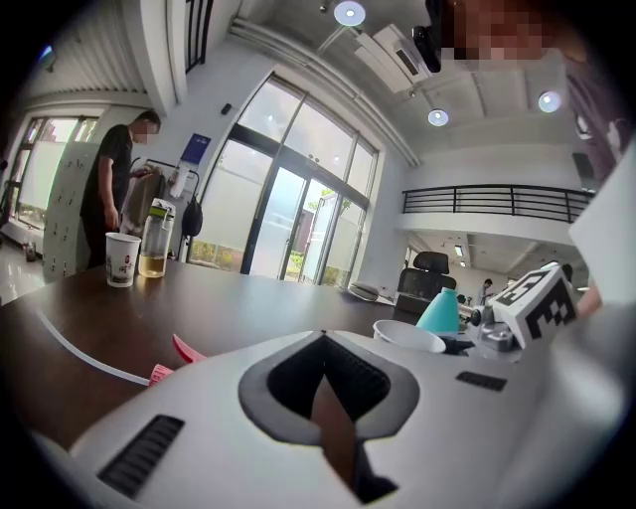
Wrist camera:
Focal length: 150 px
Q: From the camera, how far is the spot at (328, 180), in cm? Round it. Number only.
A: 298
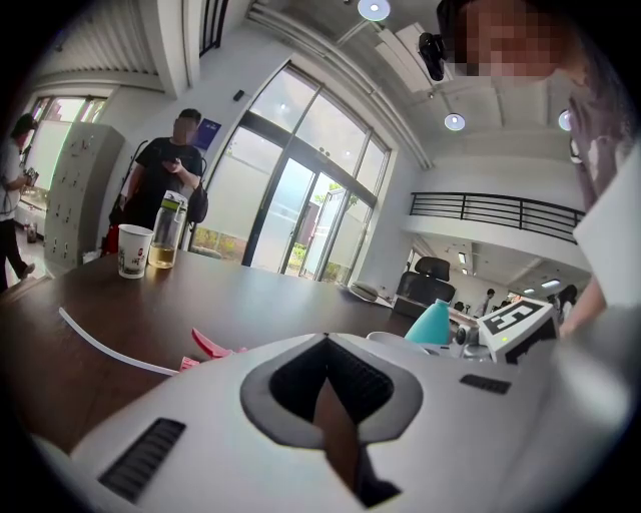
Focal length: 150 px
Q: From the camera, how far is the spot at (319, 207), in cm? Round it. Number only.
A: 330
